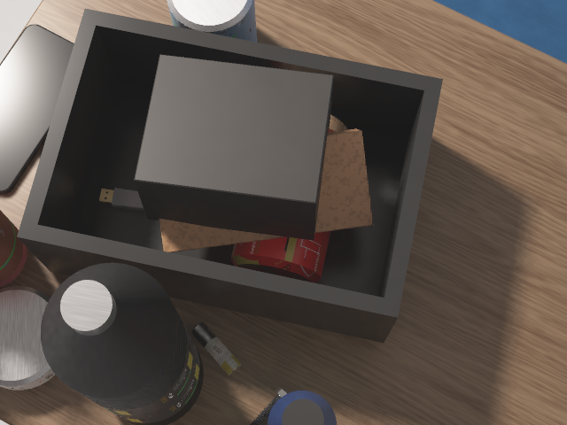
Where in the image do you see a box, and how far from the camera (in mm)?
(235, 146), 782 mm

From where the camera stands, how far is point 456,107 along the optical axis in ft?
3.181

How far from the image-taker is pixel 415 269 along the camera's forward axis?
927mm

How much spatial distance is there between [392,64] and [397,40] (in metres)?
0.025

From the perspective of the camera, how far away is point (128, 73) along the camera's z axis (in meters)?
0.947

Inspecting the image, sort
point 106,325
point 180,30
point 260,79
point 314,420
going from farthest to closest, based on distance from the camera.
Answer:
point 180,30 > point 260,79 > point 314,420 > point 106,325

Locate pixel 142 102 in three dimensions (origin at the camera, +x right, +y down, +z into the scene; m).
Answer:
(-0.131, -0.102, 0.968)

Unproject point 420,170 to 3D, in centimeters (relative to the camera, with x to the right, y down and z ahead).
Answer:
(10.8, -3.3, 82.6)

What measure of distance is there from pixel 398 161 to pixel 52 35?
0.343 metres

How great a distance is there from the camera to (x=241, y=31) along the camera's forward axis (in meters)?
0.898

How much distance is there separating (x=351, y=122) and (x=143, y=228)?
21.0 cm

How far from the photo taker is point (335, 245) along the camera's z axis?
0.930 metres

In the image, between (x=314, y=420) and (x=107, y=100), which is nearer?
(x=314, y=420)

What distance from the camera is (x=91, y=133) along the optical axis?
919 millimetres

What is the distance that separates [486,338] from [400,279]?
151 millimetres

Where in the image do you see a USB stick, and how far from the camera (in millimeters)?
(121,198), 933 millimeters

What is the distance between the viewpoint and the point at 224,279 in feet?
2.631

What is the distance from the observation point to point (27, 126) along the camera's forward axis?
957mm

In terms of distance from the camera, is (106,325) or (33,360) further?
(33,360)
